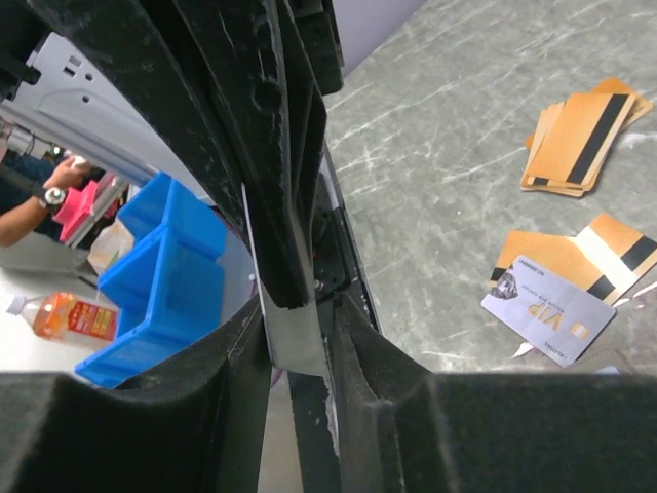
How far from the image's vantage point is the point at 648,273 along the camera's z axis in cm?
30.8

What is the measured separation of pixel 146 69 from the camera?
107 mm

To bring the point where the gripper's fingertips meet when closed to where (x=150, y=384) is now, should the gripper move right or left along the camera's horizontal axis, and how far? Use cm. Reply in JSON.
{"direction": "left", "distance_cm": 1.9}

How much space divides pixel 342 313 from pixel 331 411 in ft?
1.132

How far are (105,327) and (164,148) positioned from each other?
48.2 centimetres

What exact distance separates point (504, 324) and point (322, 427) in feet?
0.652

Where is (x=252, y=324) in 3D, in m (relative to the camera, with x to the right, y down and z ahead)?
(-0.019, 0.019, 0.109)

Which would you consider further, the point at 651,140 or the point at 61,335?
the point at 61,335

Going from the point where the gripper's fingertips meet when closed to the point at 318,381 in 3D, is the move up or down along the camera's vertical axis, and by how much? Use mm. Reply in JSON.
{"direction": "down", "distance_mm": 121}

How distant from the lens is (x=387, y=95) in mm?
600

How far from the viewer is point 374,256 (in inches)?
19.35

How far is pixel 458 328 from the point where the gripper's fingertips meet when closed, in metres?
0.272

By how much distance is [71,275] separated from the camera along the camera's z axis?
2.358 m

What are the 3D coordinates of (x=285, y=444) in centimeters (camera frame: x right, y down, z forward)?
(-4.4, 20.2, 45.5)

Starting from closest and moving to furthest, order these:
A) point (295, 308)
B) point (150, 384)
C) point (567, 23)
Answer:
1. point (150, 384)
2. point (295, 308)
3. point (567, 23)

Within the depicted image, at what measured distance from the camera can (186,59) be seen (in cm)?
10.8

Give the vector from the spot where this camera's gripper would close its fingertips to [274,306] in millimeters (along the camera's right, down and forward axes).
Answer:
(-10, 2, 0)

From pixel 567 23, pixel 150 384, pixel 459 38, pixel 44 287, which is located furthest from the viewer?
pixel 44 287

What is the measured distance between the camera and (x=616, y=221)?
334 millimetres

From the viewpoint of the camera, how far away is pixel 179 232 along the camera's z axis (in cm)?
63.6

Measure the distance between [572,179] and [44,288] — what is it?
2628 mm

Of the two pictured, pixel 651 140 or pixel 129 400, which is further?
pixel 651 140

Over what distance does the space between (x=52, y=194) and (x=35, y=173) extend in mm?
76

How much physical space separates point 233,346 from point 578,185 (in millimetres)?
355

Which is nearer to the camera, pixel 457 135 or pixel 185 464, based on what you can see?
pixel 185 464

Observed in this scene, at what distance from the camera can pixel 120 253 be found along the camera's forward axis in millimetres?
886

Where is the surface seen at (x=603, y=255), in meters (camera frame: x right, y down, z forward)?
(0.203, 0.006, 0.332)
